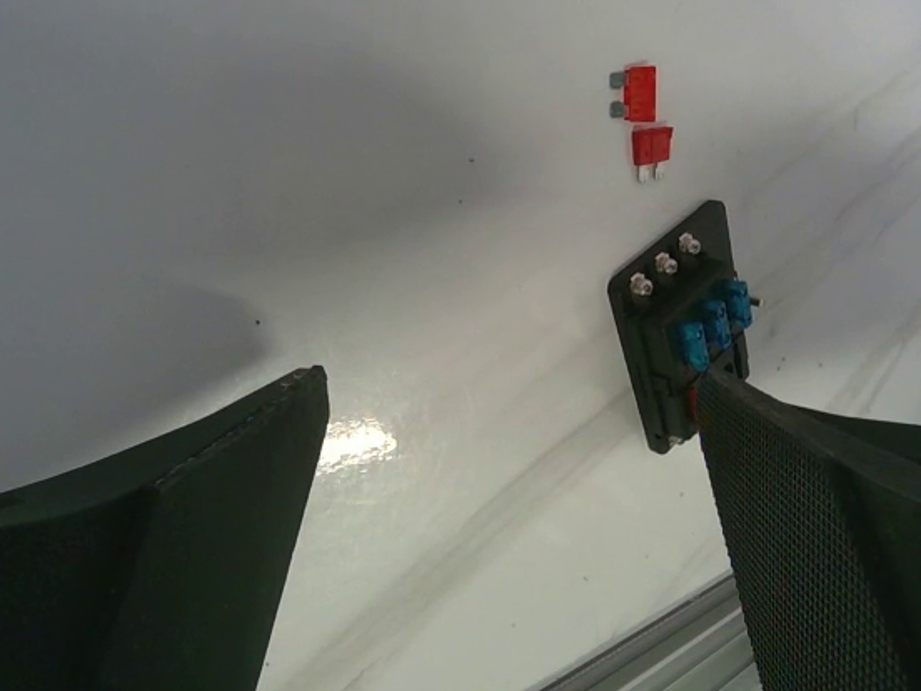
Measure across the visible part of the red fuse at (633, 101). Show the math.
Actual span ≈ 1.8 cm
Endpoints: (633, 67), (633, 121)
Apparent span = 121 - 67 = 54 px
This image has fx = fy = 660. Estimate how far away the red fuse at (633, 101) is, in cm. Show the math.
Distance = focal length * actual span / apparent span = 660 * 1.8 / 54 = 22.0 cm
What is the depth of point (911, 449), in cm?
18.5
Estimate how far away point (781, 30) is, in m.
0.278
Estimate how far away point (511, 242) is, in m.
0.203
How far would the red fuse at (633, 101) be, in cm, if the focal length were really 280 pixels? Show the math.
Distance = focal length * actual span / apparent span = 280 * 1.8 / 54 = 9.3 cm
